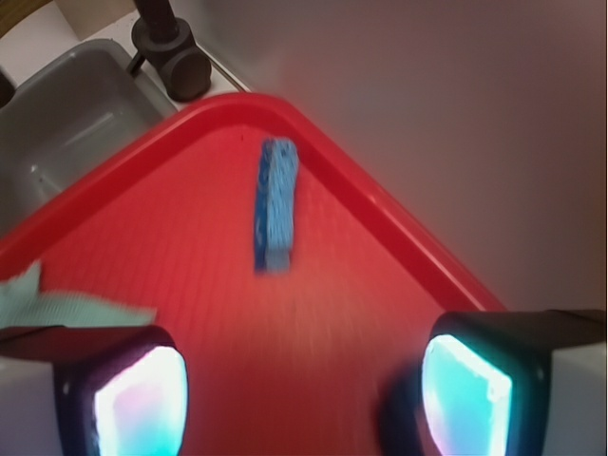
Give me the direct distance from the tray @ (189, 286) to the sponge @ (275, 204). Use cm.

Roughly 8.3 centimetres.

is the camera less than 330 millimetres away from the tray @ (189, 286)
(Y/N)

Y.

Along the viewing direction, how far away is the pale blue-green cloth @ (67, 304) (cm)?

Roughly 21.4 centimetres.

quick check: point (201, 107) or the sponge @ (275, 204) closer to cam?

The sponge @ (275, 204).

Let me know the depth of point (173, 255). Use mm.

Roughly 226 millimetres.

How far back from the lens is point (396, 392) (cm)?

Roughly 18.5 centimetres.

